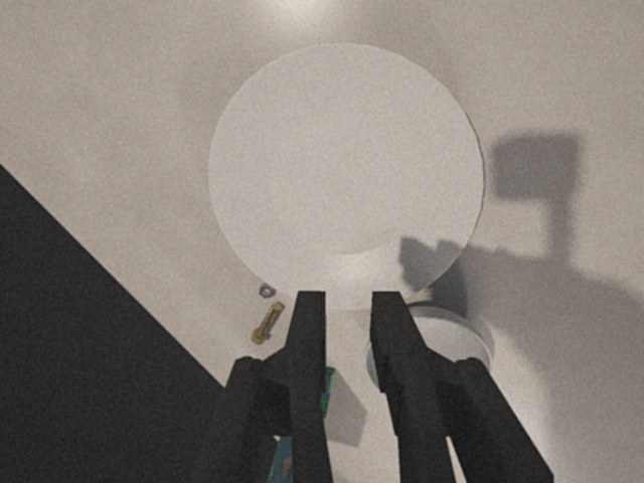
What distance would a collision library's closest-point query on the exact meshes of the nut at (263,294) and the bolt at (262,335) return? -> About 0.006 meters
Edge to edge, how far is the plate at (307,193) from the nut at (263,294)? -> About 0.022 meters
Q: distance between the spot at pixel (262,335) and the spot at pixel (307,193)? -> About 0.153 meters
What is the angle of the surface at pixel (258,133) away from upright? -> About 63 degrees
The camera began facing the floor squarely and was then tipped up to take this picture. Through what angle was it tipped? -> About 28 degrees
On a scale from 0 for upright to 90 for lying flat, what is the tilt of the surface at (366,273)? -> About 64 degrees
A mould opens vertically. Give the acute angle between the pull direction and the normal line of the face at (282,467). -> About 90 degrees
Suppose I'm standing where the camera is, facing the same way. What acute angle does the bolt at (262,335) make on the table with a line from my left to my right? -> About 62 degrees
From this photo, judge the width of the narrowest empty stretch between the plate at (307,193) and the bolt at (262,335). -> About 0.031 meters
